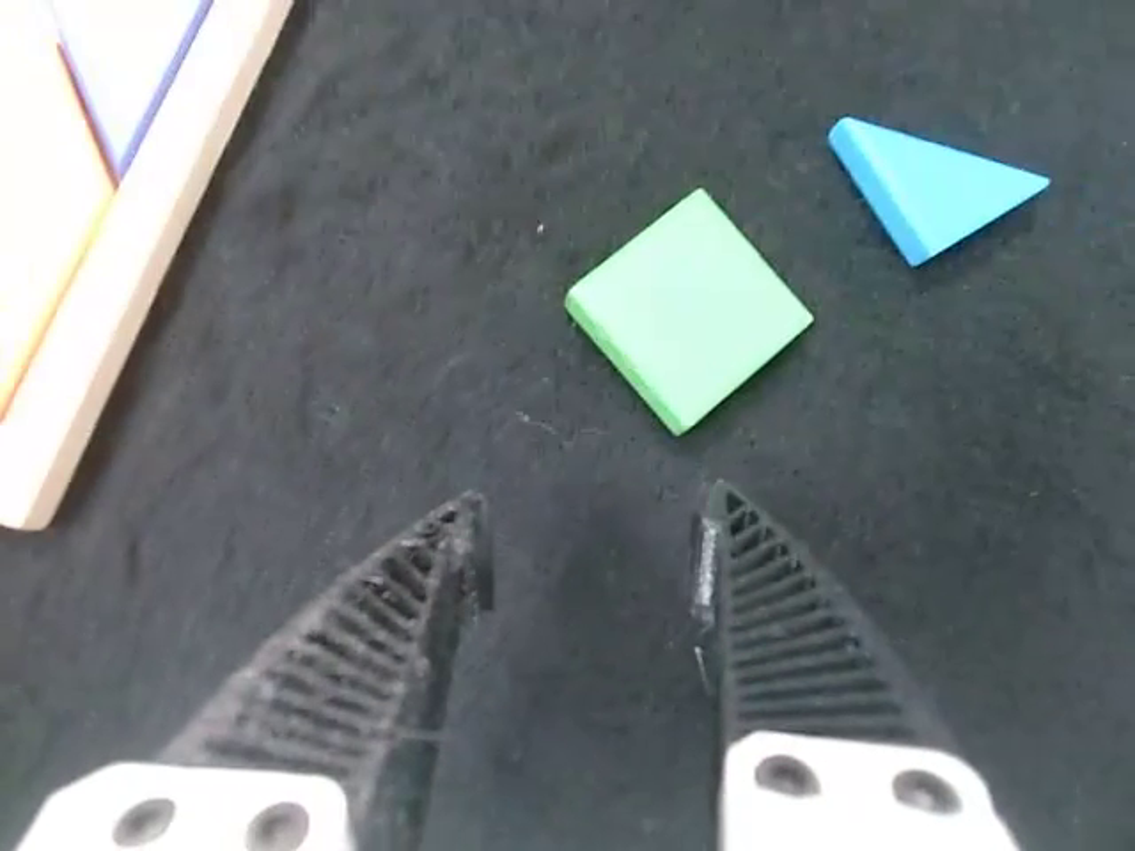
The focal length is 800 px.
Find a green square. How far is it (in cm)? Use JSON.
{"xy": [688, 311], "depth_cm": 15.6}
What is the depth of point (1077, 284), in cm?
17.7
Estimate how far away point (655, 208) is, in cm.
16.8
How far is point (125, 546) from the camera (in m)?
0.147
